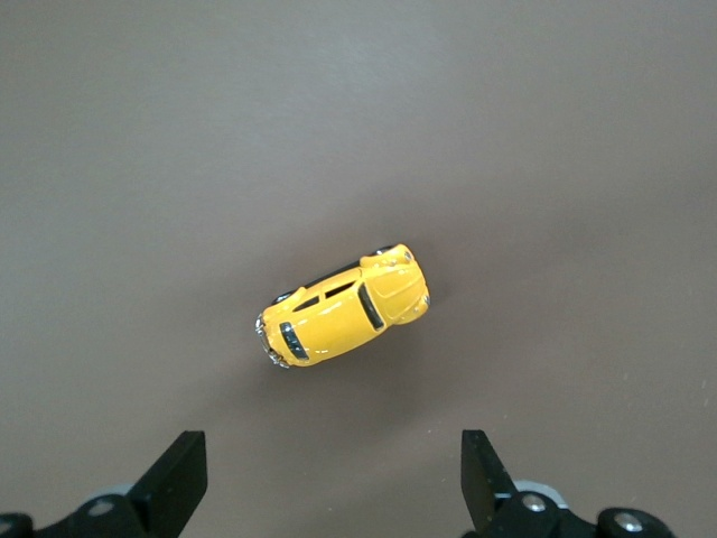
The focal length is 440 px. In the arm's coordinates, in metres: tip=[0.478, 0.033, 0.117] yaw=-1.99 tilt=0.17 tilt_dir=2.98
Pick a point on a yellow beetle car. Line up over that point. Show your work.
Yellow beetle car: at (317, 322)
Going straight down, the gripper lands at: (337, 340)
Offset right in the picture ≈ -0.012 m
Offset up in the picture ≈ 0.011 m
Picture right, in the arm's axes = (cos(yaw), sin(yaw)) = (cos(-1.99), sin(-1.99)) = (-0.407, -0.913)
Picture up, in the arm's axes = (-sin(yaw), cos(yaw)) = (0.913, -0.407)
Move = offset right × picture right + offset up × picture up = -0.012 × (-0.407, -0.913) + 0.011 × (0.913, -0.407) = (0.015, 0.006) m
Goal = tip + move = (0.478, 0.033) + (0.015, 0.006) = (0.493, 0.039) m
Length of the move = √(0.015² + 0.006²) = 0.016 m
Lined up before moving (within 0.02 m)? 0.016 < 0.02, so yes
